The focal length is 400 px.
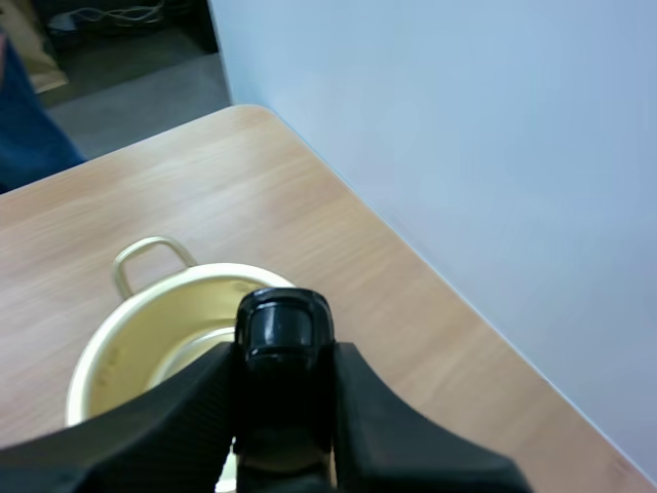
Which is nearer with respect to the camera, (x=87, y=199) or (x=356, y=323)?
(x=356, y=323)

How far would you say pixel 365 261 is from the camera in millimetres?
388

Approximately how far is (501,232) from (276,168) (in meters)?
0.275

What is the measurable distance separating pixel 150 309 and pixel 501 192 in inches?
10.23

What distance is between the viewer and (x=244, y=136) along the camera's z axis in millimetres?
508

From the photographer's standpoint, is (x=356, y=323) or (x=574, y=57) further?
(x=356, y=323)

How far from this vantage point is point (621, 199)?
0.655 feet

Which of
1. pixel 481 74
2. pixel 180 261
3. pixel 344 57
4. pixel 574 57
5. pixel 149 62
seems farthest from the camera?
pixel 149 62

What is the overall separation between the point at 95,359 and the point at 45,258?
0.204 m

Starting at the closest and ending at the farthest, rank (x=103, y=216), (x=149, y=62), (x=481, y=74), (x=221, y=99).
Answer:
(x=481, y=74), (x=103, y=216), (x=221, y=99), (x=149, y=62)

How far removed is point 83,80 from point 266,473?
198.8cm

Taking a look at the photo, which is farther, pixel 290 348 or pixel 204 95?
pixel 204 95

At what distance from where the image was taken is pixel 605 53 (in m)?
0.174

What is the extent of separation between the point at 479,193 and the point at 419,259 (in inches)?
4.53

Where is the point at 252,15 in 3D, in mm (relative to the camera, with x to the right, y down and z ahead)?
(-93, -277, 466)

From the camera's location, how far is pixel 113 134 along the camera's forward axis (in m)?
1.419

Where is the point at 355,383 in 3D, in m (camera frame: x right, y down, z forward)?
(0.005, 0.029, 0.086)

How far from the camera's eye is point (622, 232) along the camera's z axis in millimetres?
208

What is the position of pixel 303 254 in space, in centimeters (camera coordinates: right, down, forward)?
(-2.7, 0.4, 39.4)

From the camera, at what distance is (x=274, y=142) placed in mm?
499

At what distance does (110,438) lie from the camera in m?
0.061

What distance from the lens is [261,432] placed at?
0.340ft

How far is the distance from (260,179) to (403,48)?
0.760ft
